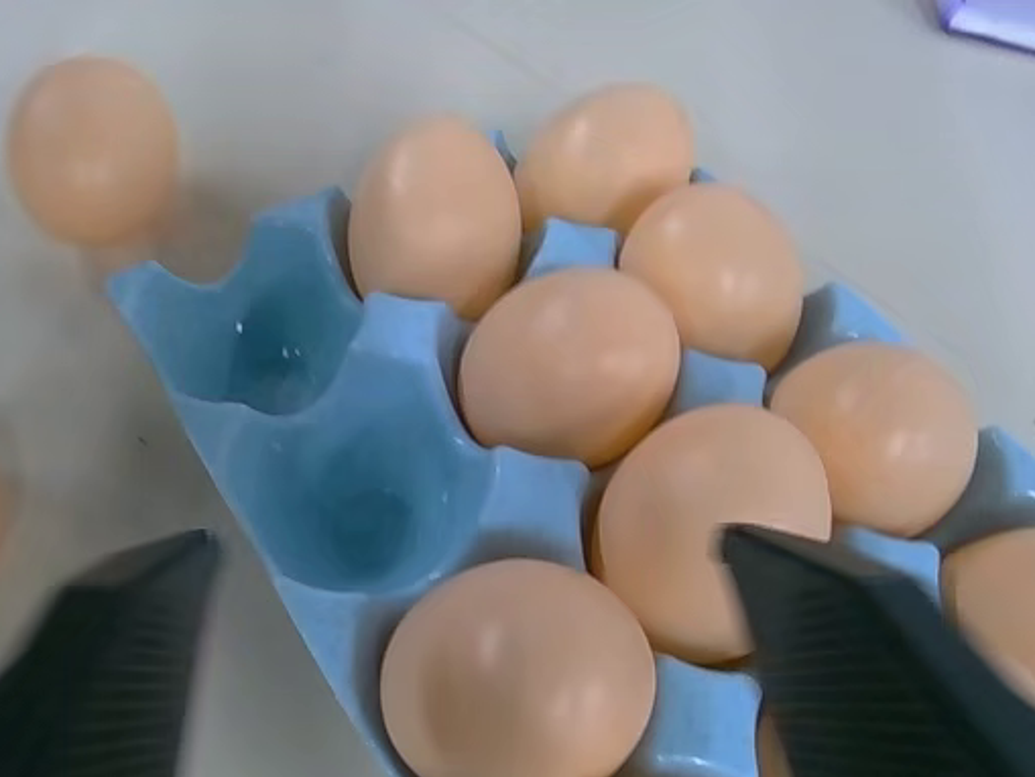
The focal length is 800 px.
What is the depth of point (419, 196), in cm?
17.3
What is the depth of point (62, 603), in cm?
7.3
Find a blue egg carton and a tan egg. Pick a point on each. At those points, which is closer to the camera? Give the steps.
Blue egg carton: at (320, 426), depth ≈ 16.9 cm
Tan egg: at (519, 680), depth ≈ 11.9 cm
Compare the depths: 11.9 < 16.9
Closer: tan egg
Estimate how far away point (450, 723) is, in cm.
12.1
